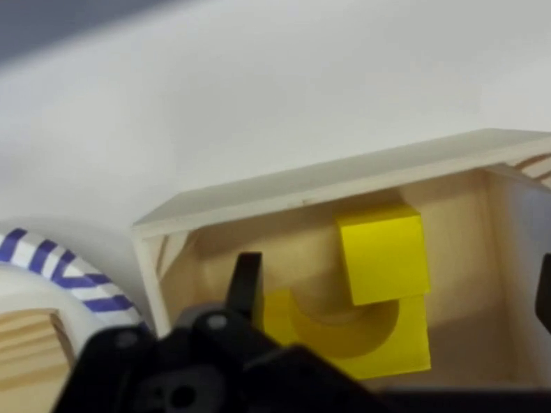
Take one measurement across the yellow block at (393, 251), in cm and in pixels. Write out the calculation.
Actual size ≈ 2.8 cm
Endpoints: (345, 260), (424, 247)
Size in pixels = √((424 − 345)² + (260 − 247)²) = 80 px
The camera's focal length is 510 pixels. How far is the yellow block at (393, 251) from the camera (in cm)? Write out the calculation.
Depth = focal length × actual size ÷ size in pixels = 510 × 2.8 ÷ 80 = 17.9 cm
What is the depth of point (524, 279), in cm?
20.1
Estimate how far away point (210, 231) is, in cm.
21.1
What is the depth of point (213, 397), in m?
0.117
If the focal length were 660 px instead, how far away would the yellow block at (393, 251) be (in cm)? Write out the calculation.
Depth = focal length × actual size ÷ size in pixels = 660 × 2.8 ÷ 80 = 23.1 cm
